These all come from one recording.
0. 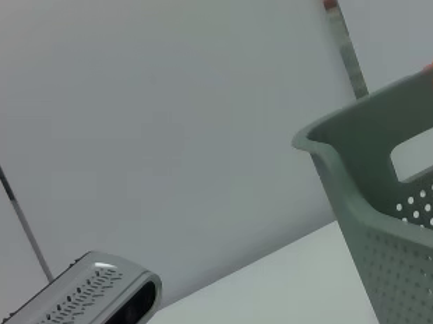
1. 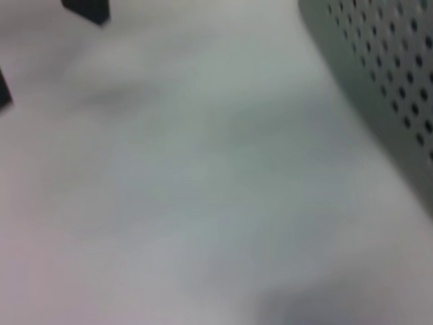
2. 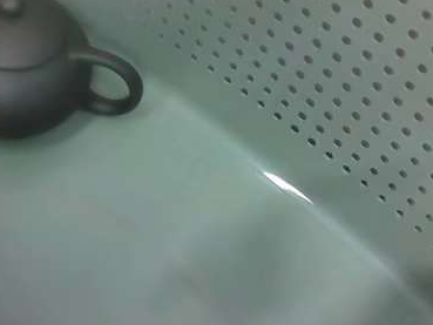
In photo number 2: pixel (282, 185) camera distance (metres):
0.363
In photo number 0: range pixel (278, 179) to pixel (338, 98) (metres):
0.114
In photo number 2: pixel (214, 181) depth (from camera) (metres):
0.357
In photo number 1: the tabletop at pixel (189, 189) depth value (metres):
0.233
